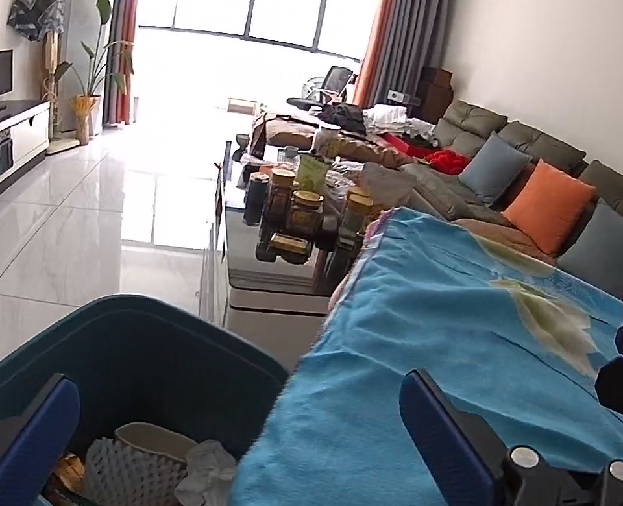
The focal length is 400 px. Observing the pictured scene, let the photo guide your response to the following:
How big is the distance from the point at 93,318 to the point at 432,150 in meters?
2.817

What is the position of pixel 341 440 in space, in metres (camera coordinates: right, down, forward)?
(0.017, 0.088, 0.176)

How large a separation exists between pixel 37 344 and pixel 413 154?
8.798 feet

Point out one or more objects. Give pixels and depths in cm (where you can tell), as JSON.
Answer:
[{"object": "crumpled white tissue", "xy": [206, 482], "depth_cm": 28.5}, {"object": "white foam net", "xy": [128, 482]}, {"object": "teal trash bin", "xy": [132, 356], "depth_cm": 30.4}]

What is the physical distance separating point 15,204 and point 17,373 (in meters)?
1.981

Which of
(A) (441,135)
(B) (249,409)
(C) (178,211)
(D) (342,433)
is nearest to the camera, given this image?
(D) (342,433)

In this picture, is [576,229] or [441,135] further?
[441,135]

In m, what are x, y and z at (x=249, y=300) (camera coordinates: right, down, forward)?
(-0.133, 0.103, 0.856)

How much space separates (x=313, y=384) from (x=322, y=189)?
1.008 meters

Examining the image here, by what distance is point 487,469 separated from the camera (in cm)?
6.8

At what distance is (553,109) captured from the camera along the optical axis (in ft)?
7.265

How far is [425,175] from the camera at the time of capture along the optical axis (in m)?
2.195

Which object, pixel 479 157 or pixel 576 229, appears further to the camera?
pixel 479 157

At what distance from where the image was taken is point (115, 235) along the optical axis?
1.658 m

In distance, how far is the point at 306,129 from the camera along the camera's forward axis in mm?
2439

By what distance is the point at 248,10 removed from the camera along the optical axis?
4.243m

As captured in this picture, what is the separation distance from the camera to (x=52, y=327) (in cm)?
24.4

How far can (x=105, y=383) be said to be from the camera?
294mm
